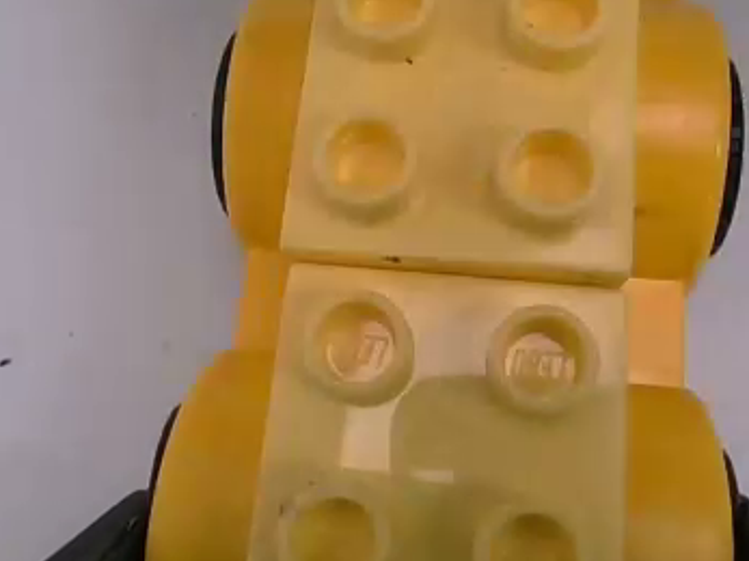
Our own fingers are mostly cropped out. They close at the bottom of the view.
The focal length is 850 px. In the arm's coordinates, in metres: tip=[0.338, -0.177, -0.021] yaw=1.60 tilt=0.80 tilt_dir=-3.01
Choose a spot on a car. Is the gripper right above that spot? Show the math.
Car: at (458, 208)
Spot straight below the gripper: (426, 542)
Error right in the picture ≈ 0.006 m
Error up in the picture ≈ 0.028 m
Picture right, in the arm's axes = (cos(yaw), sin(yaw)) = (cos(1.60), sin(1.60)) = (-0.029, 1.000)
Picture up, in the arm's axes = (-sin(yaw), cos(yaw)) = (-1.000, -0.029)
Move = error right * picture right + error up * picture up = 0.006 * (-0.029, 1.000) + 0.028 * (-1.000, -0.029) = (-0.028, 0.005) m
Goal = tip + move = (0.338, -0.177) + (-0.028, 0.005) = (0.310, -0.172) m
Length of the move = sqrt((-0.028)^2 + 0.005^2) = 0.028 m
Lined up (within 0.02 m)? 0.028 >= 0.02, so no
